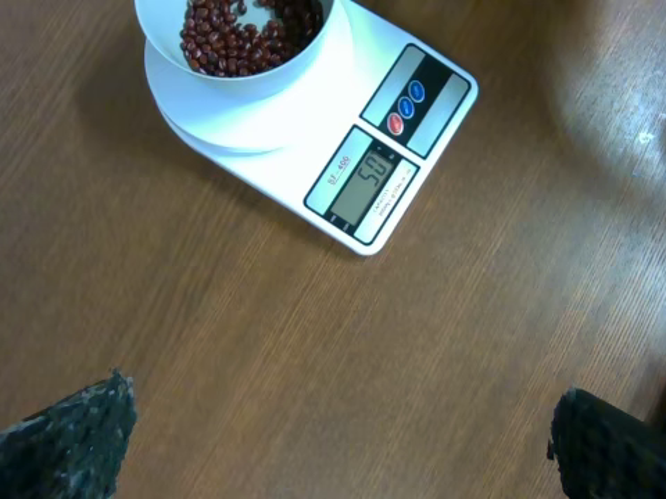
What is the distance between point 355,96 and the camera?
0.316m

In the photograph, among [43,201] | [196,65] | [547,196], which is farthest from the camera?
[43,201]

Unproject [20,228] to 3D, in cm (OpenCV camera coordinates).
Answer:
(-23.3, -1.6, 34.3)

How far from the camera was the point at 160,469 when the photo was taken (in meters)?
0.311

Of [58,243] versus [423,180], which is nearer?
[423,180]

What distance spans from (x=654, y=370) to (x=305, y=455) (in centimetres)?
24.8

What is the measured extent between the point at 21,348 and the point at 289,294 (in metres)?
0.197

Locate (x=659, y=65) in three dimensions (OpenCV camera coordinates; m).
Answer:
(0.250, -0.141, 0.331)

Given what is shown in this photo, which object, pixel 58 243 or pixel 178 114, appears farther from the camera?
pixel 58 243

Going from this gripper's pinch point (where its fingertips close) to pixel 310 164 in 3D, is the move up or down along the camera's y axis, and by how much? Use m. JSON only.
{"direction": "up", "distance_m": 0.092}

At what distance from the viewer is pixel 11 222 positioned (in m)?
0.344

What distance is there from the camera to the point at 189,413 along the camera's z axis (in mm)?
315

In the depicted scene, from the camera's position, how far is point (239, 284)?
1.070 ft

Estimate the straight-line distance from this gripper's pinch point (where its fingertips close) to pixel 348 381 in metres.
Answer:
0.225

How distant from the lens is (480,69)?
33.9cm

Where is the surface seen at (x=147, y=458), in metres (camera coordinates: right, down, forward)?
(-0.127, 0.144, 0.313)

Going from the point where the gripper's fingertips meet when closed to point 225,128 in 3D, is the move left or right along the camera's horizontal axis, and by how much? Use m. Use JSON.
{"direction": "left", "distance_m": 0.074}

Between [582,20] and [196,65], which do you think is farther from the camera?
[582,20]

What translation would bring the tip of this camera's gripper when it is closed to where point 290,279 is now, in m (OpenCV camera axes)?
(-0.033, -0.013, 0.229)

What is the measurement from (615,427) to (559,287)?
0.864 ft

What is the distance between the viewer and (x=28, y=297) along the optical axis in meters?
0.335

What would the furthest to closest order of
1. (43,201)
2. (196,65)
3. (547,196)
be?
(43,201)
(547,196)
(196,65)

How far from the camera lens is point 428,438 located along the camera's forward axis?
0.996 feet

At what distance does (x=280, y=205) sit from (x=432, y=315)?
5.29 inches

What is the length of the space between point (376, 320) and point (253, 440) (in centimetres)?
11.8

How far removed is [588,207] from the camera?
1.048 ft

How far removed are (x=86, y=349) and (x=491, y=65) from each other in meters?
0.365
